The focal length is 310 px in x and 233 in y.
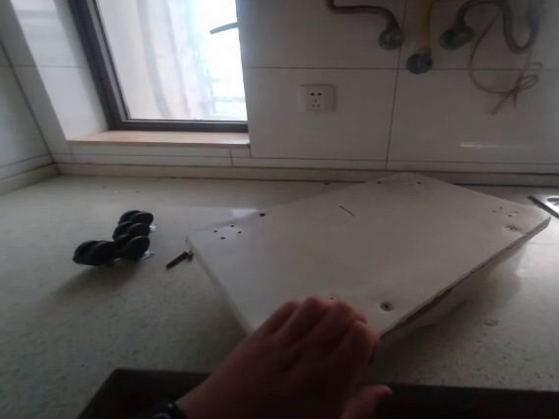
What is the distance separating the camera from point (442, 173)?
0.752 metres

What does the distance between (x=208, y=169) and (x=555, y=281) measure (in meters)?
0.808

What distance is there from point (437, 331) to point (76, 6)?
1.261 metres

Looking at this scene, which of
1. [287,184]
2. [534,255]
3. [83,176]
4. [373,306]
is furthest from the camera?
[83,176]

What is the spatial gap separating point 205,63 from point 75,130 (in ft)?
2.702

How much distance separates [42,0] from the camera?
31.30 inches

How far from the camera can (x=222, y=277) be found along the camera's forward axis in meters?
0.363

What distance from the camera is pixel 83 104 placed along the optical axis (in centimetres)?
97.0

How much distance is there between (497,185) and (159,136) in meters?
0.968

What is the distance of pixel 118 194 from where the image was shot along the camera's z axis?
83.5cm

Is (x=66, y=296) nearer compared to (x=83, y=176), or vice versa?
(x=66, y=296)

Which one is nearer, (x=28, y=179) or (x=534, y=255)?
(x=534, y=255)

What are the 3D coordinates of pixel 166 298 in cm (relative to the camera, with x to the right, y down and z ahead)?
(-14.6, 15.0, 47.8)

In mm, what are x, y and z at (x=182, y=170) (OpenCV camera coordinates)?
(-266, -153, 889)

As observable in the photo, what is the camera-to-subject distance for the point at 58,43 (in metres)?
0.877

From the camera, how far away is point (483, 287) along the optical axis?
0.429m

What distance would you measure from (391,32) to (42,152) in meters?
1.026

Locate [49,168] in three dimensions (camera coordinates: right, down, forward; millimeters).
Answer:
(-649, -169, 969)

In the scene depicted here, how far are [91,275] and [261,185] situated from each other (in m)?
0.435

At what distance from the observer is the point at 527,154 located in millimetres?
680

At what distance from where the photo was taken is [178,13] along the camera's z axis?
3.965 ft

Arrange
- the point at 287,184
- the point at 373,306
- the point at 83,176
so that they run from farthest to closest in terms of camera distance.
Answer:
1. the point at 83,176
2. the point at 287,184
3. the point at 373,306
